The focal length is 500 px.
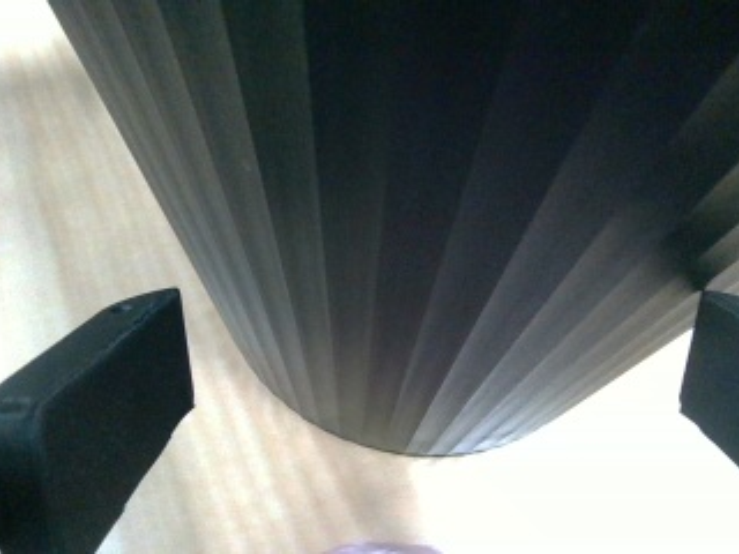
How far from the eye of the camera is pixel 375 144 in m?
0.070

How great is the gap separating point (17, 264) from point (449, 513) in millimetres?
225

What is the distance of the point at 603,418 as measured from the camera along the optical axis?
0.213 metres

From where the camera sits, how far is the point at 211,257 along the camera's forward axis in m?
0.125

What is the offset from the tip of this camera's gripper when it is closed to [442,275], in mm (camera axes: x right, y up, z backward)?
(0, 9, 21)

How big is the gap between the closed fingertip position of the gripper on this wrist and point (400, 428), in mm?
69

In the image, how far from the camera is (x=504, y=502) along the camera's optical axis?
7.63 inches

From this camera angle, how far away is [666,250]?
7.9cm

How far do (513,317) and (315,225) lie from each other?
44mm

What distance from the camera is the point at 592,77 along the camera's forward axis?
5.6 centimetres

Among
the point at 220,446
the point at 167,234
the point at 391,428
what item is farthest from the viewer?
the point at 167,234

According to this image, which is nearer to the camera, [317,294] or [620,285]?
[620,285]

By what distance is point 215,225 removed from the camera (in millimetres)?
108

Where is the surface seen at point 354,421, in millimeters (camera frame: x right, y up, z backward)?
(-5, -49, -171)

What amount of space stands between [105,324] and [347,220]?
4.1cm

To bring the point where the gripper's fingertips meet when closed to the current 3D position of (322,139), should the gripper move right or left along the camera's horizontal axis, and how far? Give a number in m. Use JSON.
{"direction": "left", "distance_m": 0.020}

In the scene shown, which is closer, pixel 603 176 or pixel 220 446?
pixel 603 176

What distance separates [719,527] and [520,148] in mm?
209

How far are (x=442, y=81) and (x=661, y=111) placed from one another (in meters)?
0.027

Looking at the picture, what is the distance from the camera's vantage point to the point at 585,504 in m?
0.194

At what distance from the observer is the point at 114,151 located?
0.286 metres

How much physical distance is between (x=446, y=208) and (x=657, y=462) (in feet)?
0.621

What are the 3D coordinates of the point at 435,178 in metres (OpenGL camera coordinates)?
(0.010, 0.014, -0.073)

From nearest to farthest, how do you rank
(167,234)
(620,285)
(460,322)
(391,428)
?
(620,285), (460,322), (391,428), (167,234)

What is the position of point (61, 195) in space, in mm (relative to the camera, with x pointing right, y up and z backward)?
(-160, 43, -266)

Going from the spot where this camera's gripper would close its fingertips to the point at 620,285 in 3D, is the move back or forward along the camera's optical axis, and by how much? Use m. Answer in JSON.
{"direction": "back", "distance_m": 0.030}

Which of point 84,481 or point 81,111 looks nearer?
point 84,481
